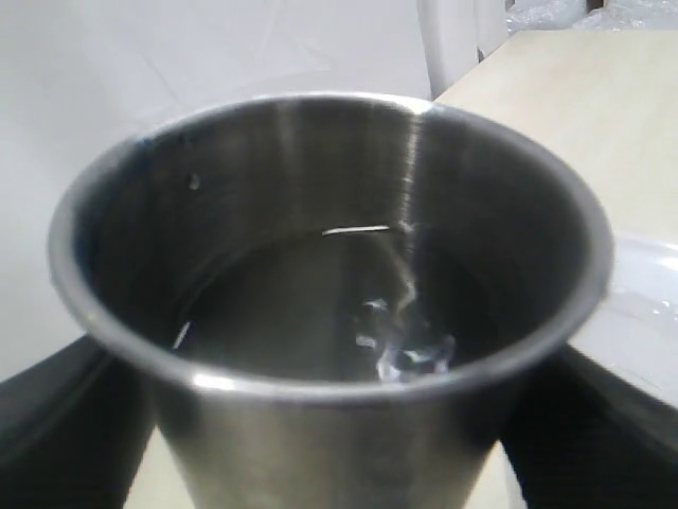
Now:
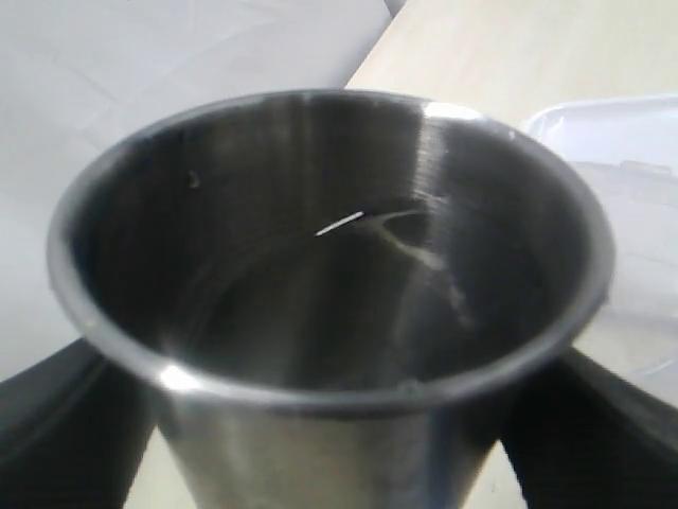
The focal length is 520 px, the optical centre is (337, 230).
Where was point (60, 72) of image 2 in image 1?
[138, 61]
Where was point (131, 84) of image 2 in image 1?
[195, 90]
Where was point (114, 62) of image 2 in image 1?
[187, 66]
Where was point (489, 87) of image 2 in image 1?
hidden
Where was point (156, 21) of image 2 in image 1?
[233, 42]
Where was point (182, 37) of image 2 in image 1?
[251, 62]
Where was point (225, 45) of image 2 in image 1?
[285, 80]
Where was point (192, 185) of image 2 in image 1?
moved
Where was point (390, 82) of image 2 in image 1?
hidden
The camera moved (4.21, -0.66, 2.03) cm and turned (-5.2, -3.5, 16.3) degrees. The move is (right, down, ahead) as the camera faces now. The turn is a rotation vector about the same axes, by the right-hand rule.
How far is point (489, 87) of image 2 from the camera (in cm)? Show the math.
In image 1: hidden, so can't triangulate
Depth ≈ 52.0 cm
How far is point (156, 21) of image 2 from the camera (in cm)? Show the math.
In image 1: (233, 42)
Lens distortion: small
With the camera's turn undone = (233, 42) rotated by (5.2, 3.5, -16.3) degrees = (206, 24)
Shift in x = 206 − 156 = 50 px
Pixels from centre = 206 − 337 = -131 px
Depth = (focal length × move right − pixels from centre × move ahead) ÷ shift = (520 × 4.21 − (-131) × 2.03) ÷ 50 = (2189.2 − (-265.93)) ÷ 50 = 2455.13 ÷ 50 = 49.1 cm
